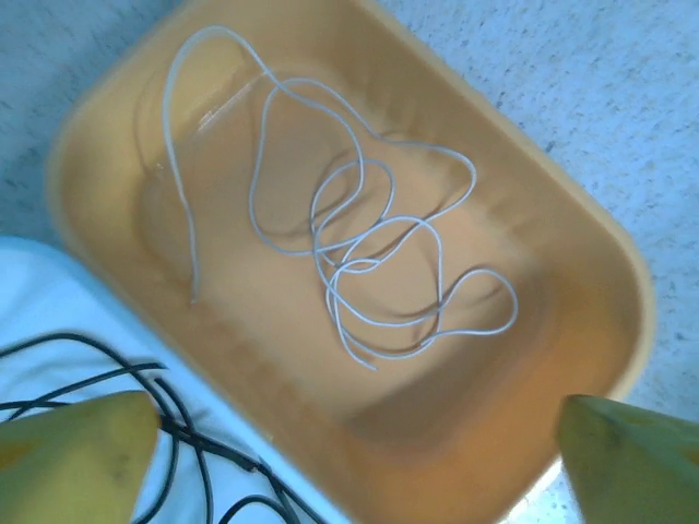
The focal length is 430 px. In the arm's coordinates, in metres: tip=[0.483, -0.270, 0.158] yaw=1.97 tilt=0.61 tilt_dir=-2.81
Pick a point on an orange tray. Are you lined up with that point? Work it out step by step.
Orange tray: at (612, 273)
Spot straight below the gripper: (345, 360)
Offset right in the image ≈ 0.114 m
Offset up in the image ≈ 0.041 m
Image right, in the arm's axes = (cos(yaw), sin(yaw)) = (cos(1.97), sin(1.97)) = (-0.389, 0.921)
Image up, in the arm's axes = (-sin(yaw), cos(yaw)) = (-0.921, -0.389)
Move = offset right × image right + offset up × image up = 0.114 × (-0.389, 0.921) + 0.041 × (-0.921, -0.389) = (-0.082, 0.089) m
Target = tip + move = (0.483, -0.270) + (-0.082, 0.089) = (0.401, -0.181) m
Distance to move = √((-0.082)² + 0.089²) = 0.121 m
Lined up (within 0.02 m)? 0.121 ≥ 0.02, so no
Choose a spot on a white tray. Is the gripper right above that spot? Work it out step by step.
White tray: at (44, 306)
Spot straight below the gripper: (345, 360)
Offset right in the image ≈ -0.158 m
Offset up in the image ≈ 0.027 m
Image right, in the arm's axes = (cos(yaw), sin(yaw)) = (cos(1.97), sin(1.97)) = (-0.389, 0.921)
Image up, in the arm's axes = (-sin(yaw), cos(yaw)) = (-0.921, -0.389)
Move = offset right × image right + offset up × image up = -0.158 × (-0.389, 0.921) + 0.027 × (-0.921, -0.389) = (0.037, -0.156) m
Target = tip + move = (0.483, -0.270) + (0.037, -0.156) = (0.520, -0.426) m
Distance to move = √(0.037² + (-0.156)²) = 0.160 m
Lined up (within 0.02 m)? 0.160 ≥ 0.02, so no
